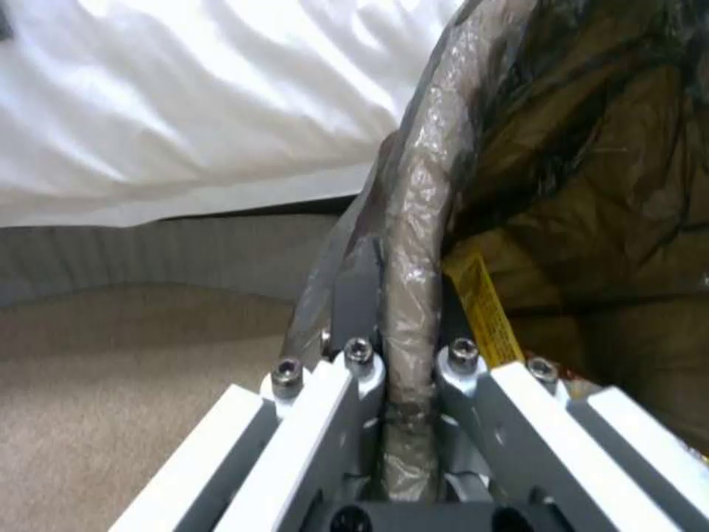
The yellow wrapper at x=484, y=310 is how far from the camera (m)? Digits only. 0.246
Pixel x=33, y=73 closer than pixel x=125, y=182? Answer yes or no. Yes.
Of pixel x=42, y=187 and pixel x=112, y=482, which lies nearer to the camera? pixel x=42, y=187
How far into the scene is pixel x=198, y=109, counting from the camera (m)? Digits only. 0.375
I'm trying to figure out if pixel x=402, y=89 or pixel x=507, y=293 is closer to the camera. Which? pixel x=507, y=293
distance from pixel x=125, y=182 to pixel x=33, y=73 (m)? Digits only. 0.103
